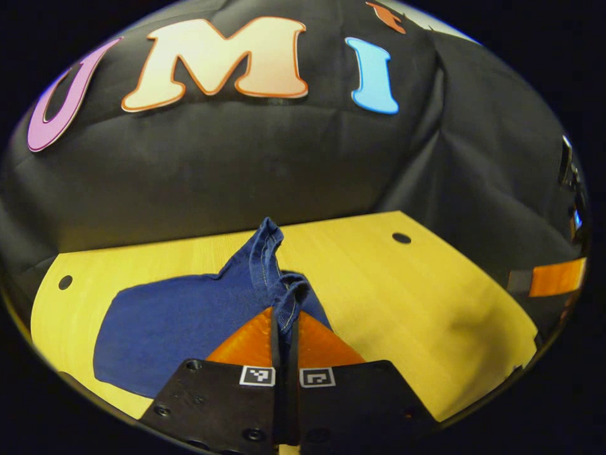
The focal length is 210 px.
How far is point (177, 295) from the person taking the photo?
0.789 ft

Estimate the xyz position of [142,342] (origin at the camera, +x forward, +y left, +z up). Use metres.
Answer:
(0.155, 0.204, -0.168)

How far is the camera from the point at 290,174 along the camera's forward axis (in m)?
0.408

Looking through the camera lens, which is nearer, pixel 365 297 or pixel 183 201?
pixel 365 297

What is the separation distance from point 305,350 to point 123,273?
40.9 cm

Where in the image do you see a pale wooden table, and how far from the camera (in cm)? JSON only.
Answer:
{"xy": [428, 303], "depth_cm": 26.5}

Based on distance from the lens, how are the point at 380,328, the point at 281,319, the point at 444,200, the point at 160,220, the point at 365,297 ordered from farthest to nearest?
the point at 444,200, the point at 160,220, the point at 365,297, the point at 380,328, the point at 281,319

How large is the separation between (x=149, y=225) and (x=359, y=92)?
56.7 centimetres

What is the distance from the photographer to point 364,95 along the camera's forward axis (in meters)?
0.349

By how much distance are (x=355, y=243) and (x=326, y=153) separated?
229 millimetres

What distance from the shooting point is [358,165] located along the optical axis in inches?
17.78

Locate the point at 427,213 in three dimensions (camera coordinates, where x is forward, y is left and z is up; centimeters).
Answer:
(56.2, -40.3, 5.2)

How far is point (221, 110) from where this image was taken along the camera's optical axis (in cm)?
27.5

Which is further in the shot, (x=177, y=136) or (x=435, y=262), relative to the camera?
(x=435, y=262)

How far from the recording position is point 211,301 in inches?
9.52

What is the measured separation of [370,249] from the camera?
404 mm

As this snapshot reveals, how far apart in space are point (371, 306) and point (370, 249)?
6.54 inches

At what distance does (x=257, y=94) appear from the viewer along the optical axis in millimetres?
280
